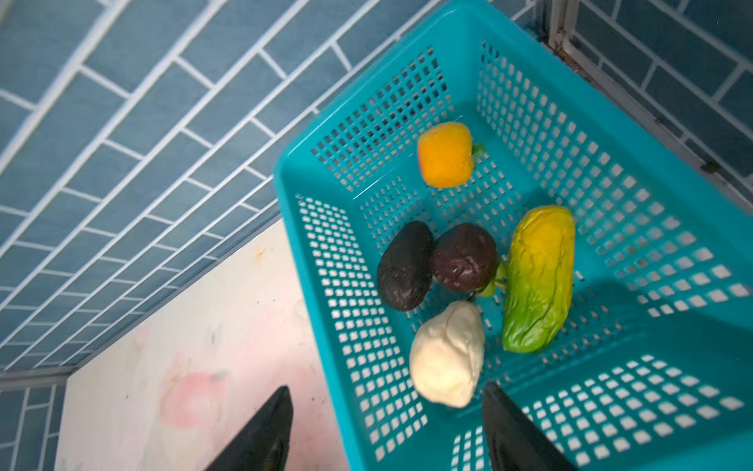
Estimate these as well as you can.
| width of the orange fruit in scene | 5.4 cm |
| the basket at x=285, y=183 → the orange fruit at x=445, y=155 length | 17.8 cm |
